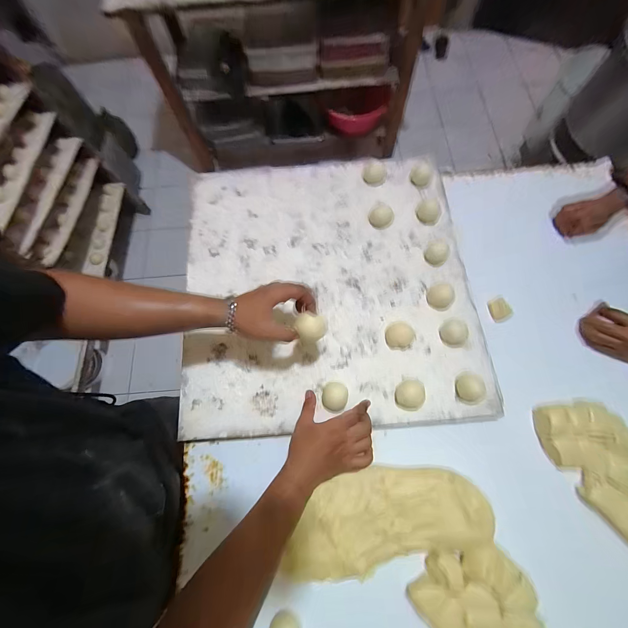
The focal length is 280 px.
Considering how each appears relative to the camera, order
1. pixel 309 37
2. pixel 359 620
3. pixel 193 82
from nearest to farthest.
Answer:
pixel 359 620 < pixel 309 37 < pixel 193 82

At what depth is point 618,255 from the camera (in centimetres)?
61.1

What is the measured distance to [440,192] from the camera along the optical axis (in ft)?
2.049

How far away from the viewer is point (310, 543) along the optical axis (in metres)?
0.440

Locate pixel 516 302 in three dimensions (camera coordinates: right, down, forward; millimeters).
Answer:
(505, -28, 696)

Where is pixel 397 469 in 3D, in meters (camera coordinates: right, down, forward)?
(0.144, 0.267, 0.479)

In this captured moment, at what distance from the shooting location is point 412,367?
0.524 meters

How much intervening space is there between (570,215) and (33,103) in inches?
66.89

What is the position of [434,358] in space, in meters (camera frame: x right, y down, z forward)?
(0.229, 0.085, 0.529)

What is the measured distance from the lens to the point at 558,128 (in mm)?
1475

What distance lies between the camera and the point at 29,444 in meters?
0.231

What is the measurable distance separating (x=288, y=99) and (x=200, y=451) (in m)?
1.607

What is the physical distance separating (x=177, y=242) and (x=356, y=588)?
5.899 feet

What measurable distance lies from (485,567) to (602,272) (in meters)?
0.635

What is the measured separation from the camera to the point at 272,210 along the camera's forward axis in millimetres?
630

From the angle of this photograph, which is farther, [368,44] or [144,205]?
[144,205]

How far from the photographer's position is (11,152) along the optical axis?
98.8cm

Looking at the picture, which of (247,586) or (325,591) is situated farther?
(325,591)

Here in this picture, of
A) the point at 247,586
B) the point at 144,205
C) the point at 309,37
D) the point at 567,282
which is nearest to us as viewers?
the point at 247,586

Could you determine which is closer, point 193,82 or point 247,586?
point 247,586

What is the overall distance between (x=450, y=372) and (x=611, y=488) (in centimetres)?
30.7

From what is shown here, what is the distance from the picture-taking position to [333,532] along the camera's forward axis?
445 mm

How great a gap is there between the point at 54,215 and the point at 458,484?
62.54 inches
